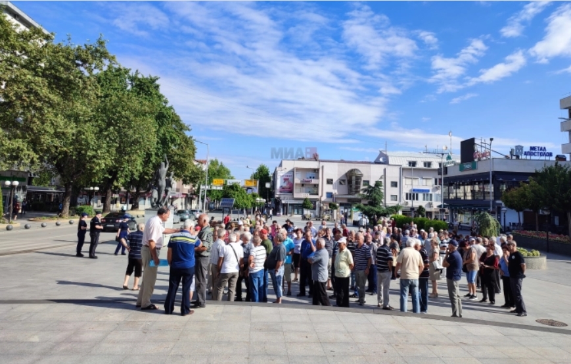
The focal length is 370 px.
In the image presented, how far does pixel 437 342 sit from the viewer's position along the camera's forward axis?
598 centimetres

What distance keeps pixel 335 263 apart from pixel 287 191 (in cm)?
6217

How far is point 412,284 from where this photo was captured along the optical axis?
7.98 meters

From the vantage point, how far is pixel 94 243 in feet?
46.8

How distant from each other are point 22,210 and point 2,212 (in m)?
14.7

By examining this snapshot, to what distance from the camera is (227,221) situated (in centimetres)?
2042

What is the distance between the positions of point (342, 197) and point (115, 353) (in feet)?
209

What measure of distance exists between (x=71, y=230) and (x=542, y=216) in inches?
1804

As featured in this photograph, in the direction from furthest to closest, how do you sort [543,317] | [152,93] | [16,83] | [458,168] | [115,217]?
[458,168] > [152,93] > [115,217] > [16,83] > [543,317]

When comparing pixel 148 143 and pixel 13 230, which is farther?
pixel 148 143

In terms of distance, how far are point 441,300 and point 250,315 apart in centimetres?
594

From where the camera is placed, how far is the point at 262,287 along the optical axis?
863 centimetres

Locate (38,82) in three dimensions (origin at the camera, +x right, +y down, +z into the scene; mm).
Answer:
(-14722, -5912, 22219)

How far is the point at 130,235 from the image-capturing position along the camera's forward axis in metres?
9.65

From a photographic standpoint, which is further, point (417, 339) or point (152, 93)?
point (152, 93)

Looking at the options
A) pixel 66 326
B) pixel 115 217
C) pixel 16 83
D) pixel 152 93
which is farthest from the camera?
pixel 152 93

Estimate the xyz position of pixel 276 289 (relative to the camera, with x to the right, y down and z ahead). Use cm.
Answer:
(-20, 249, 868)

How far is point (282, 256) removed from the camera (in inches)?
345

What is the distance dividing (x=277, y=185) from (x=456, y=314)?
6271 cm

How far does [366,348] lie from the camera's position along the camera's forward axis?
219 inches

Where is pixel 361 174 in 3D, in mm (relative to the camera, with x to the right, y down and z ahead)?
(13489, -1408, 66562)

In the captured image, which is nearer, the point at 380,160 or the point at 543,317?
the point at 543,317

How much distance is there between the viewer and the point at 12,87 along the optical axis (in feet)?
70.0
